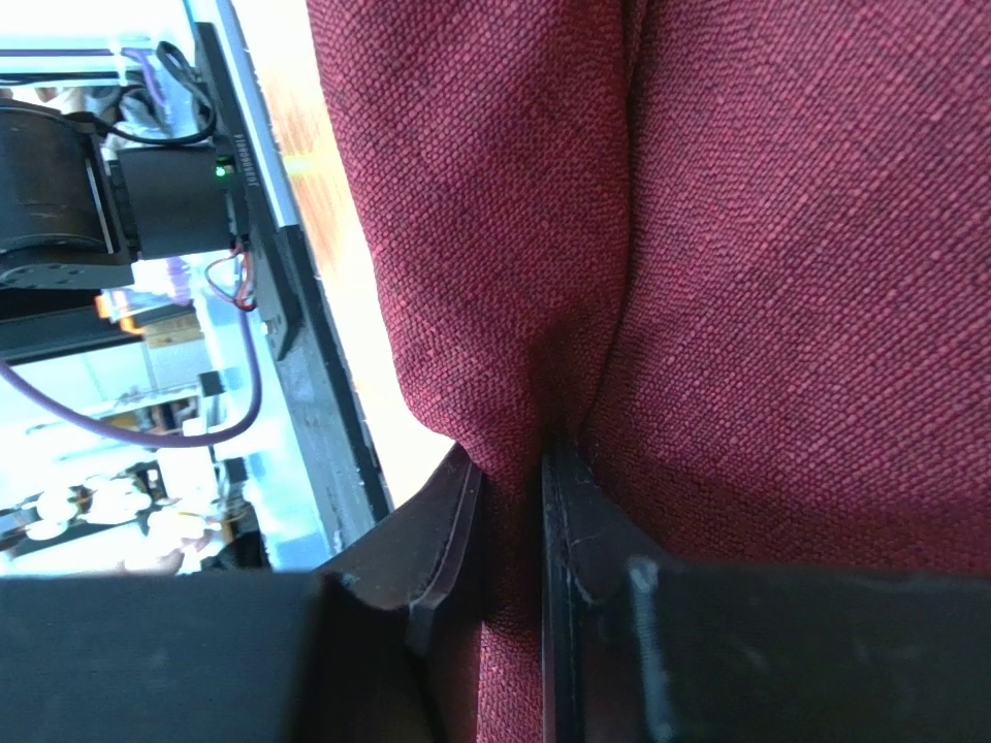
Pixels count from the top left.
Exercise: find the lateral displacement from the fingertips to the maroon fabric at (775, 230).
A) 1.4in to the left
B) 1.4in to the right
B)
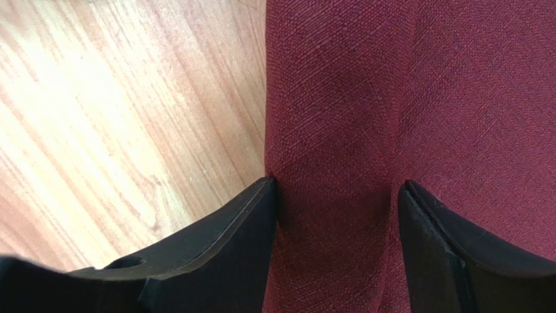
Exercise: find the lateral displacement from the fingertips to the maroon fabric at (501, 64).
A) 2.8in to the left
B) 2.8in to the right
B)
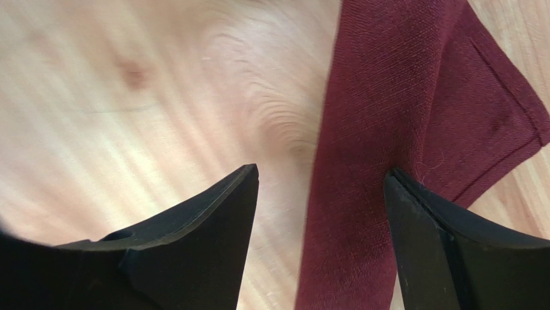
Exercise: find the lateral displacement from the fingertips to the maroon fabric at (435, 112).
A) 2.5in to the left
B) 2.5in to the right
B)
